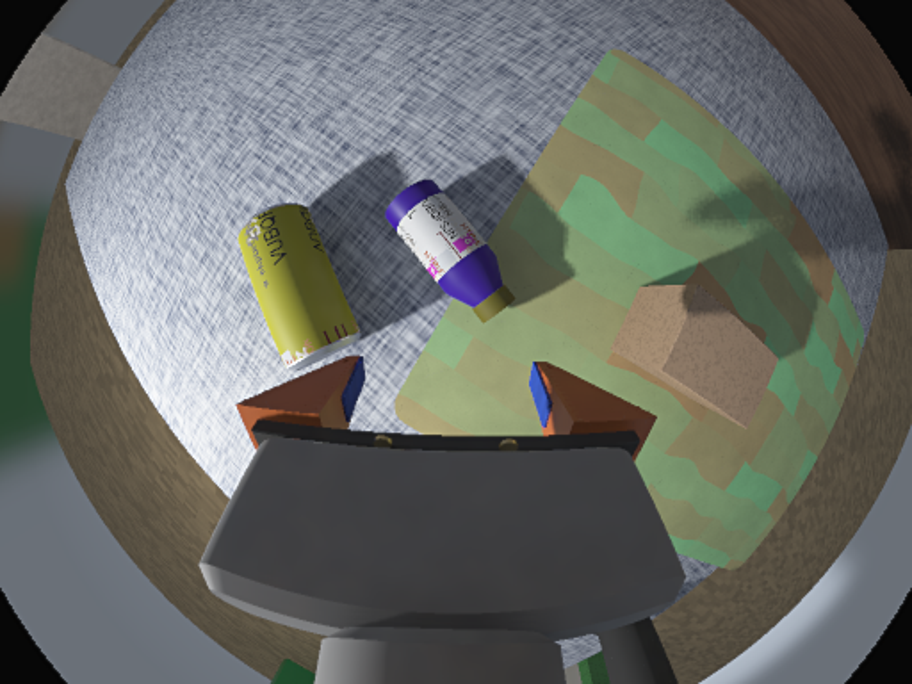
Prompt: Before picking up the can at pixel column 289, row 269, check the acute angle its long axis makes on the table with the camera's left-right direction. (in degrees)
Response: 65°.

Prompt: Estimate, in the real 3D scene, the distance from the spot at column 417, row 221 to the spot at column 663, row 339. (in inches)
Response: 7.1 in.

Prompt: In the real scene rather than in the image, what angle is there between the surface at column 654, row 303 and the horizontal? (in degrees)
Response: 90°.

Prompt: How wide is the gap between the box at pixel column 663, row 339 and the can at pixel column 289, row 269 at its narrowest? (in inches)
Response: 7.9 in.

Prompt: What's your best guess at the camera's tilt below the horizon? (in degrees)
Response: 81°.

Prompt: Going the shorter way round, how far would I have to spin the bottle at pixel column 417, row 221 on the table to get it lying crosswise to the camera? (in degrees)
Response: 52°.

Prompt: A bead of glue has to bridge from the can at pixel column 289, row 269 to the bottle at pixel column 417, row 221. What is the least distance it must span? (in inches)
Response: 2.2 in.

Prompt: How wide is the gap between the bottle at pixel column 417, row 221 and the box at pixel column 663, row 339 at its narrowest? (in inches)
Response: 3.7 in.

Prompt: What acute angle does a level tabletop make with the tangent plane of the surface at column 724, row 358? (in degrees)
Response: 0°.

